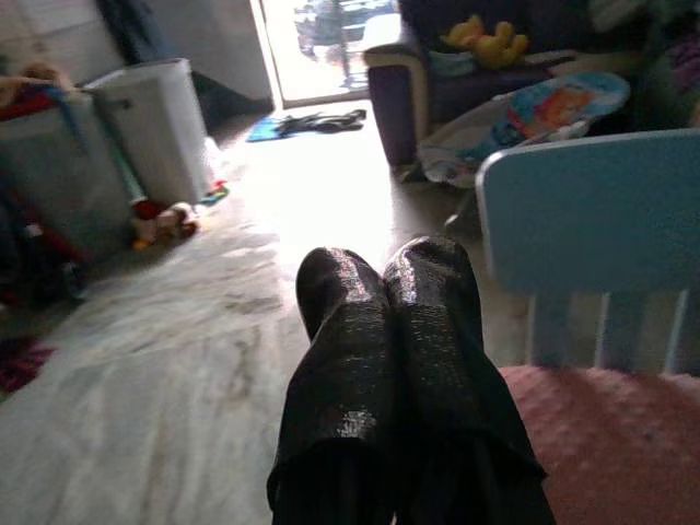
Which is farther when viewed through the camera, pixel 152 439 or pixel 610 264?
pixel 152 439

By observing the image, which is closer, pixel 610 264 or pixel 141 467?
pixel 610 264

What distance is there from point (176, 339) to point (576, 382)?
0.948 m

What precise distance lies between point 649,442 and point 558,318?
0.481 feet

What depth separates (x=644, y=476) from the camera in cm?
41.0

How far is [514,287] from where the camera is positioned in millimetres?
500

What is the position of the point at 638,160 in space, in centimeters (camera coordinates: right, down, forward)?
(27.6, -9.7, 43.4)

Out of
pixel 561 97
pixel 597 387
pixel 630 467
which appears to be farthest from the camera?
pixel 561 97

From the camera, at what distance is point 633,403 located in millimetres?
467

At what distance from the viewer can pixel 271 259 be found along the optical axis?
1.366 meters

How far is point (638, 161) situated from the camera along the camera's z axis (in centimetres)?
43.5

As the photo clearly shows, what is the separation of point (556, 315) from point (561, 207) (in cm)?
13.2

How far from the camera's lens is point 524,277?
19.44 inches

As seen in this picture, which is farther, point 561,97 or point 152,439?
point 561,97

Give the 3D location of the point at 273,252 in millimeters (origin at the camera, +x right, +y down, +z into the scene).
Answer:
(-252, -25, 1398)

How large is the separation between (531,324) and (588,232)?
0.420 ft

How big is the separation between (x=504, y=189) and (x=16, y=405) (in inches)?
45.90

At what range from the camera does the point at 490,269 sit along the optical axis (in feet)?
1.640

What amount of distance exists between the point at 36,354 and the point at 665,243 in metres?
1.365

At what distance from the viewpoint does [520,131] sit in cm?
138.3

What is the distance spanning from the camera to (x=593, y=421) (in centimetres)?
45.6

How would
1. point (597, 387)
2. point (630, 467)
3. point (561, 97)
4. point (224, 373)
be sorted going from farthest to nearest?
point (561, 97)
point (224, 373)
point (597, 387)
point (630, 467)

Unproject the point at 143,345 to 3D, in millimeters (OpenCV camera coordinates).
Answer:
(-536, 216, 1130)
